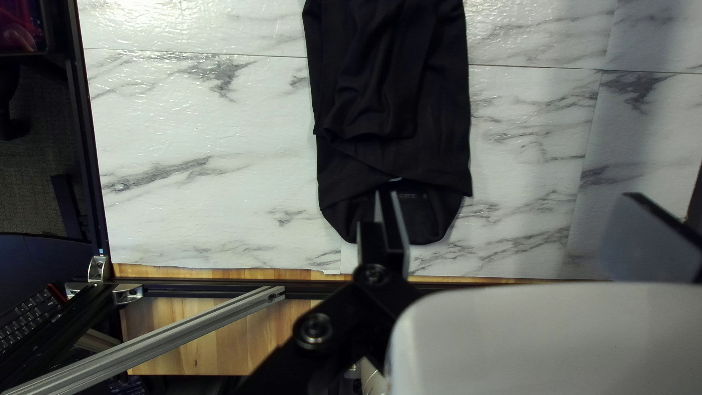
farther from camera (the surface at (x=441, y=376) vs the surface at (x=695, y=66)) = the surface at (x=695, y=66)
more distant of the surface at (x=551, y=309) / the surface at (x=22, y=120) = the surface at (x=22, y=120)
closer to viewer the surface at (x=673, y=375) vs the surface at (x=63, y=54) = the surface at (x=673, y=375)
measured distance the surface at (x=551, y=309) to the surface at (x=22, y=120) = 1603 mm
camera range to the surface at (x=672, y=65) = 465 mm
